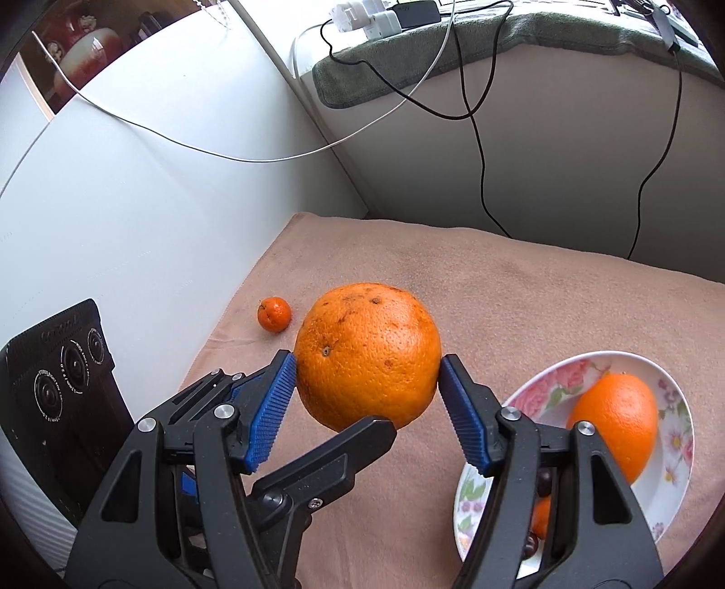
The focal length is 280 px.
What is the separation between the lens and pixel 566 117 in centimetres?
20.2

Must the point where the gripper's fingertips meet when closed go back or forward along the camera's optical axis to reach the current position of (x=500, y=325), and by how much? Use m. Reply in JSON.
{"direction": "forward", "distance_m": 0.076}

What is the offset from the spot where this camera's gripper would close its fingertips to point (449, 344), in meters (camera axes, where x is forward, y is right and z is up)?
(0.089, 0.068, -0.011)

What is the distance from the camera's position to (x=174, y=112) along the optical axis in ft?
0.78

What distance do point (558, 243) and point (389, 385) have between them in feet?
1.30

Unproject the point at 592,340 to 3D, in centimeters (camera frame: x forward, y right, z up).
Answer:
(15.9, 17.7, -4.2)

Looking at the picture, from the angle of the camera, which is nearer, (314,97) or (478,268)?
(478,268)

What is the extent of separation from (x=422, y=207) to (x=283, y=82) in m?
0.32

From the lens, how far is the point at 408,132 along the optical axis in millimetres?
348

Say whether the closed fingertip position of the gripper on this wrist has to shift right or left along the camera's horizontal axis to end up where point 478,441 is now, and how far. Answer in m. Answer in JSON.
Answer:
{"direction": "right", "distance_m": 0.031}

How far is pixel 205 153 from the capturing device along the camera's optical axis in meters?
0.29

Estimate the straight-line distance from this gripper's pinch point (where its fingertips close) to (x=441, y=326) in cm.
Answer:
11.9

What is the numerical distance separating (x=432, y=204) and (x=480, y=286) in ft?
0.84

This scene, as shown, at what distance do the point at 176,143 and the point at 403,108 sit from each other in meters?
0.30

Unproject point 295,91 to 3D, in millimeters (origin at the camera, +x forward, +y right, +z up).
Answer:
(368, -113, 321)

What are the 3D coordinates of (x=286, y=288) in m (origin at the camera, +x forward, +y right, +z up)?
(0.348, -0.099, -0.003)

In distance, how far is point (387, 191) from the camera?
48.5cm

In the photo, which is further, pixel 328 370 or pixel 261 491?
pixel 328 370

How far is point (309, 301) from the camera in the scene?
317 millimetres

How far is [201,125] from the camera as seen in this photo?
0.28m

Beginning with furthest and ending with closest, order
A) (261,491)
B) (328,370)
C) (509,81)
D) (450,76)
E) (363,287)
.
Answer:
1. (450,76)
2. (509,81)
3. (363,287)
4. (328,370)
5. (261,491)

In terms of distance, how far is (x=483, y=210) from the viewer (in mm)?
393

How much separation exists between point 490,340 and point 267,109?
0.42m

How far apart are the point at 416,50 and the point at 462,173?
185 mm

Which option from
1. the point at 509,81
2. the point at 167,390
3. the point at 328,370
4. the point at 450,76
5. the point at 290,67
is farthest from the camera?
the point at 290,67

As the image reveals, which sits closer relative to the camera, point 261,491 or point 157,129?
point 261,491

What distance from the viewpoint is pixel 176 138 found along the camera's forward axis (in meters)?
0.25
